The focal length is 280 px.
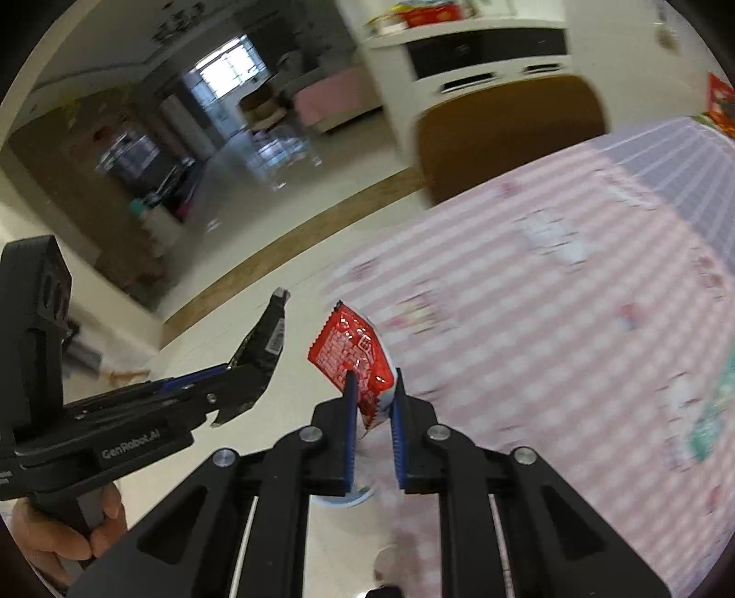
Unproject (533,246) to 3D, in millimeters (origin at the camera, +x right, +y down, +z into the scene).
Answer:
(153, -57, 230)

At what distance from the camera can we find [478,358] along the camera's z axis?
200mm

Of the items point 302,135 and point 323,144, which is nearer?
point 323,144

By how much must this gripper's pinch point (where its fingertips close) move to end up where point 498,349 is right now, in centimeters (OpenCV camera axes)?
(9.6, -0.4, 6.9)

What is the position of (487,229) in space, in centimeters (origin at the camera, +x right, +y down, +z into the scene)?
(11.6, -7.7, 25.7)

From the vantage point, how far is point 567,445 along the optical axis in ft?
0.47

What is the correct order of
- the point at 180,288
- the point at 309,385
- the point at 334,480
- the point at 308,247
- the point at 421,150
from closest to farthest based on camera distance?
the point at 334,480 → the point at 421,150 → the point at 309,385 → the point at 308,247 → the point at 180,288

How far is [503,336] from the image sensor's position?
20.2cm

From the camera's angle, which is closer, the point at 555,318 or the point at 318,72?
the point at 555,318

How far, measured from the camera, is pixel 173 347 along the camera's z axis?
5.110 feet

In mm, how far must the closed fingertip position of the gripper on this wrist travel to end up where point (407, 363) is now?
94

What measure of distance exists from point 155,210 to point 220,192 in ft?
2.67

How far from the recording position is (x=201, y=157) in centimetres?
437.6

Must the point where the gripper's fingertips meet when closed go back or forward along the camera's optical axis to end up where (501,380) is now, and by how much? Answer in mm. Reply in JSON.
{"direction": "forward", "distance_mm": 56}

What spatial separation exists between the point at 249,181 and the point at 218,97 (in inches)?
140.47

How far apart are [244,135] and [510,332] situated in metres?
5.87

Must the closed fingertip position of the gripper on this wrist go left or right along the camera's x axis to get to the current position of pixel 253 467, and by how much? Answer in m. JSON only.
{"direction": "left", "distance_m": 0.034}

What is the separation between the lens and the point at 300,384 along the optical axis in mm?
1087

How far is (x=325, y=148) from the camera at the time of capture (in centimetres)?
225.1

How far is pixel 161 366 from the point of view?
1521 mm

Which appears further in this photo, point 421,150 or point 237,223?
point 237,223

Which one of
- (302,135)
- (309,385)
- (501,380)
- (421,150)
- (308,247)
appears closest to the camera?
(501,380)

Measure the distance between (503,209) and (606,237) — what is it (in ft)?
0.39

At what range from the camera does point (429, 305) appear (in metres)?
0.24

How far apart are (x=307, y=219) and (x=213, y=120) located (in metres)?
4.87

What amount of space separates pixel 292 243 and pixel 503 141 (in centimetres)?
144.8

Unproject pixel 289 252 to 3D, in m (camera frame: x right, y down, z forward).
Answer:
(-0.465, -0.313, 1.565)
